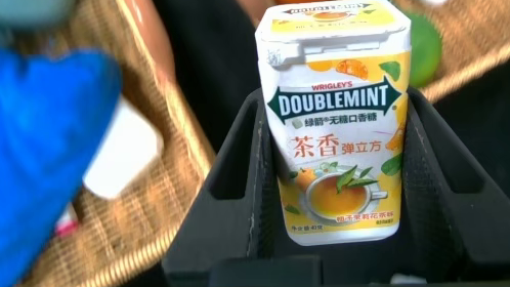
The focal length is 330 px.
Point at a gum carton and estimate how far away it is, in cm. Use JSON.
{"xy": [335, 118], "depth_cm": 9.6}
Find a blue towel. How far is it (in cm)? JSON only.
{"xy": [40, 149], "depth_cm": 20.7}
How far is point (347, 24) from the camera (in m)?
0.092
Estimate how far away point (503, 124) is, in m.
0.302
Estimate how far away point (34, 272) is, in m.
0.233
